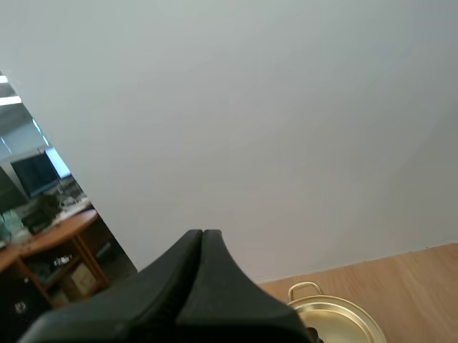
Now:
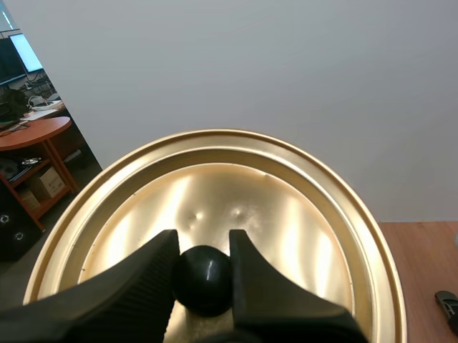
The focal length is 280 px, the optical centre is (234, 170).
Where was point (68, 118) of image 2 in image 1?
[94, 211]
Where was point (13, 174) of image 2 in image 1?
[46, 276]
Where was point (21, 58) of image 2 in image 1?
[55, 167]
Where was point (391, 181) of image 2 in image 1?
[422, 195]
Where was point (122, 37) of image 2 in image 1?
[122, 109]
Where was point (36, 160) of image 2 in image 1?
[67, 258]
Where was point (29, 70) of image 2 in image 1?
[61, 177]
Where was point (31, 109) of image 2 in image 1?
[62, 210]
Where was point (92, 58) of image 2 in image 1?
[98, 134]
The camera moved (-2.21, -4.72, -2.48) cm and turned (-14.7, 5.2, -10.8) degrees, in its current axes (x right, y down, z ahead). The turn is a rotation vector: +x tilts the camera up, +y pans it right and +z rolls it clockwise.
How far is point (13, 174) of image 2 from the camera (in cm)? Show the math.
Match in image 1: (46, 276)
Lens distortion: small
Corrected for the turn = (46, 276) rotated by (14.7, -5.2, 10.8) degrees = (6, 165)
Shift in y = 165 − 174 = -9 px, too small to triangulate
Depth ≈ 176.6 cm
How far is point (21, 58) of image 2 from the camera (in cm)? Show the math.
Match in image 1: (55, 167)
Lens distortion: small
Corrected for the turn = (55, 167) rotated by (14.7, -5.2, 10.8) degrees = (17, 50)
Shift in y = 50 − 58 = -8 px, too small to triangulate
Depth ≈ 265.1 cm
